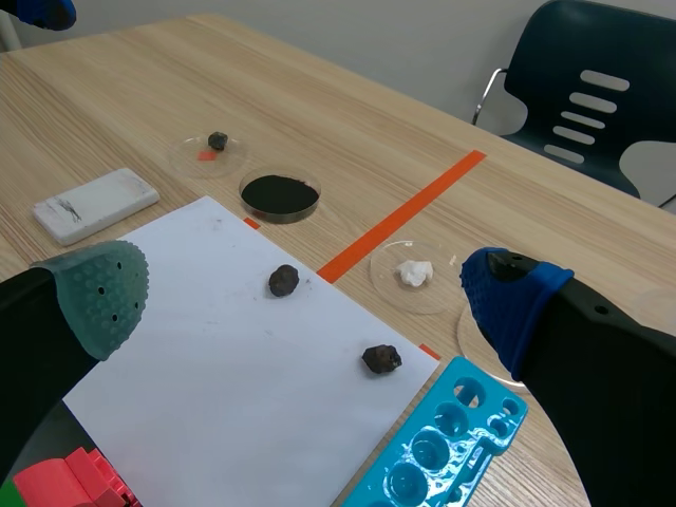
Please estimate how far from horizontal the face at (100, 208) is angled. 2°
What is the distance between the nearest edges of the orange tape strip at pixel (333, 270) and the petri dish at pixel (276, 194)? 2.4 inches
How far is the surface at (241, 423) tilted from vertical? 90°
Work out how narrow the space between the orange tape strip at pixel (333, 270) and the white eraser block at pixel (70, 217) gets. 7.3 inches
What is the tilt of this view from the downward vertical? 44°
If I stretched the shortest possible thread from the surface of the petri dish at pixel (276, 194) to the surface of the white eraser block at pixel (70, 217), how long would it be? 3.2 inches
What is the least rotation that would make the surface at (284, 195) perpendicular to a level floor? 89°
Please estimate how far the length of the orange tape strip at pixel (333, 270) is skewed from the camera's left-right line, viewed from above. 49°
